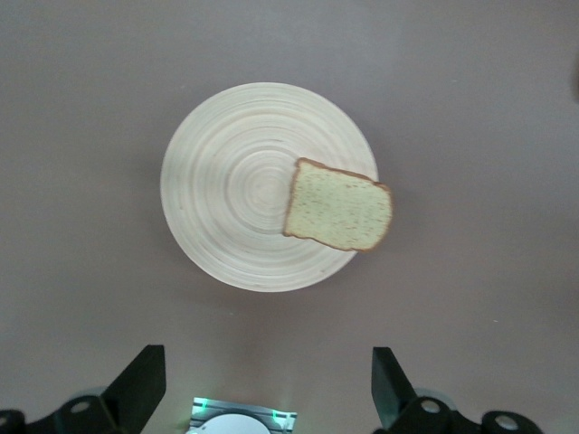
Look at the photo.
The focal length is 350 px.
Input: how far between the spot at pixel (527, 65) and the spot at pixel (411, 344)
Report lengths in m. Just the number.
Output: 0.472
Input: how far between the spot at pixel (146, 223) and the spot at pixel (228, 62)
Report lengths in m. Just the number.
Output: 0.266
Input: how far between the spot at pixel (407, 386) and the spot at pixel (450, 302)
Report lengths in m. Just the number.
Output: 0.538
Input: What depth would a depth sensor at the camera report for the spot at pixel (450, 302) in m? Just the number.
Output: 0.597
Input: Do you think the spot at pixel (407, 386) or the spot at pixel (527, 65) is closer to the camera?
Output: spot at pixel (407, 386)
